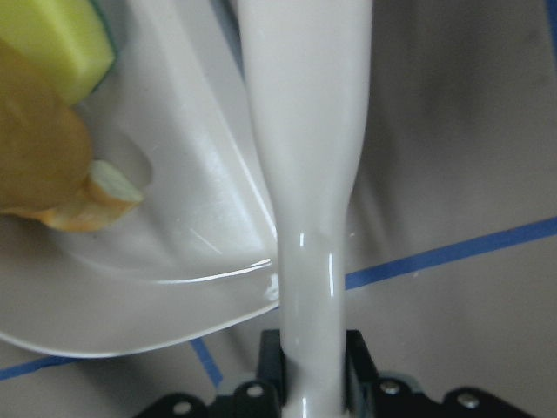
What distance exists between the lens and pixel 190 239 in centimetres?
24.0

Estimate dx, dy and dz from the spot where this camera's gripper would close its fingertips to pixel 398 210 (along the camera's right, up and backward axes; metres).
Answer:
(0.051, 0.058, -0.054)

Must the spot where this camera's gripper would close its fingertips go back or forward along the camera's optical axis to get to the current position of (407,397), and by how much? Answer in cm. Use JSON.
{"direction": "back", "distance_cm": 5.2}

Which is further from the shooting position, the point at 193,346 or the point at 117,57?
the point at 193,346

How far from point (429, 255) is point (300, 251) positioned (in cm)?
11.6

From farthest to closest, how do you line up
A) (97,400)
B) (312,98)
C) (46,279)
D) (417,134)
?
1. (97,400)
2. (46,279)
3. (417,134)
4. (312,98)

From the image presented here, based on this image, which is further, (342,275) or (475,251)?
(475,251)

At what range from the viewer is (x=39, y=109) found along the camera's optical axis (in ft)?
0.559

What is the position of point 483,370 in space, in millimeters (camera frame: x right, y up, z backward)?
(123, -97, -243)

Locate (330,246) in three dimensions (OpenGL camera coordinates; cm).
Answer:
(1.7, -1.2, -13.4)

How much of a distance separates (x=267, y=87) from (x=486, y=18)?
0.381 feet

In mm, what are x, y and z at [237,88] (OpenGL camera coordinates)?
(-21, 61, -203)

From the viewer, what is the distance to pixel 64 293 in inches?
9.46

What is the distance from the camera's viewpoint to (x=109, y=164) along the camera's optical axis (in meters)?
0.229

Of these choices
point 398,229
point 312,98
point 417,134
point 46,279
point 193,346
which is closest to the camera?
point 312,98

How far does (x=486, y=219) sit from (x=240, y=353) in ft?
0.567

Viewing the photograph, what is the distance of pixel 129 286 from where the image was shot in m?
0.259

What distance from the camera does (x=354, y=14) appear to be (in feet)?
0.390

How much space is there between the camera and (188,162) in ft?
0.727

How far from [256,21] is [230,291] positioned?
0.538 ft

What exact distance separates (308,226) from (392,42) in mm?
105

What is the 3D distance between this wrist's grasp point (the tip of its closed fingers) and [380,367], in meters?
0.116

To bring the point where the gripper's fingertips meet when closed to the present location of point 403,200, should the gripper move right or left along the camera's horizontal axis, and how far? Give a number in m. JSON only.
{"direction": "right", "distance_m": 0.053}

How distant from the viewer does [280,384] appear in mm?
124

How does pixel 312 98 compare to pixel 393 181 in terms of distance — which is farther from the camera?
pixel 393 181

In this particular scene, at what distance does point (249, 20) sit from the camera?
11.9 cm

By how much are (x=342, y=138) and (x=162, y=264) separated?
16.5 cm
